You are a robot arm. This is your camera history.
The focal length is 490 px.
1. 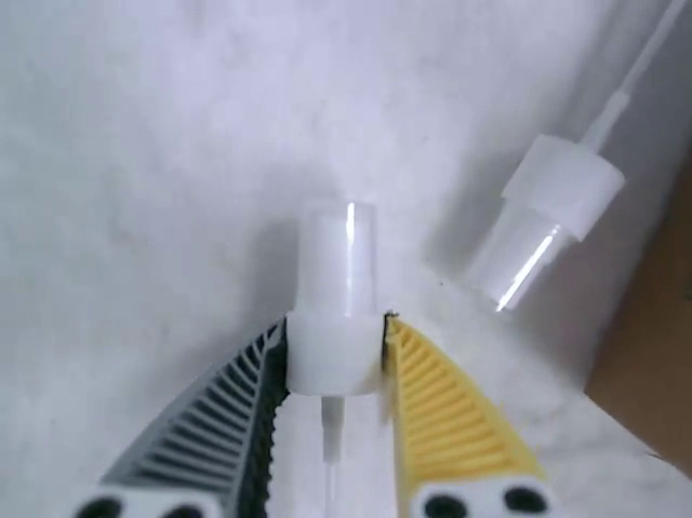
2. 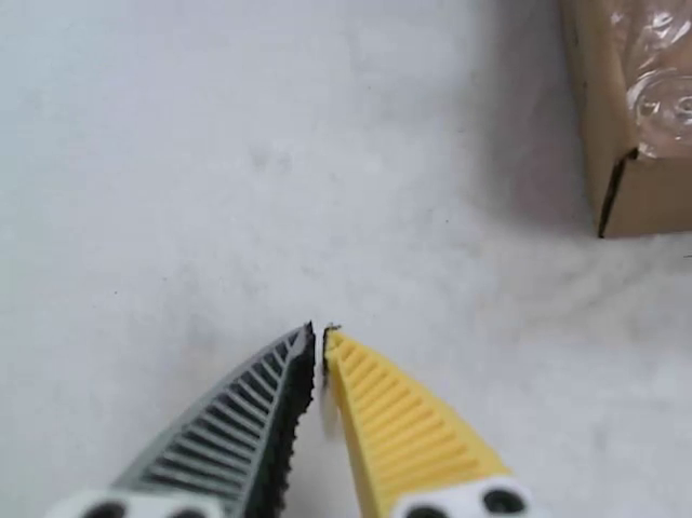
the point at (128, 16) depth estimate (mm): 305
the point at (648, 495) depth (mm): 132
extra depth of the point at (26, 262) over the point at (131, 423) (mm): 60
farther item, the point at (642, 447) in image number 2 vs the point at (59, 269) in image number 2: point at (59, 269) in image number 2
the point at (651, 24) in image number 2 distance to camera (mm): 167
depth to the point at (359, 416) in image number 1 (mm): 137
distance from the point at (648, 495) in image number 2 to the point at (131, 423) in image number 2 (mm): 184
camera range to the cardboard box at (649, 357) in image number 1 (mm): 112
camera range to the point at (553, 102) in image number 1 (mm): 131
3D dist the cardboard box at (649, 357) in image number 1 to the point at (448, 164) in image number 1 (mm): 67
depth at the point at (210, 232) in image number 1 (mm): 134
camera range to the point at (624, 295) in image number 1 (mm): 131
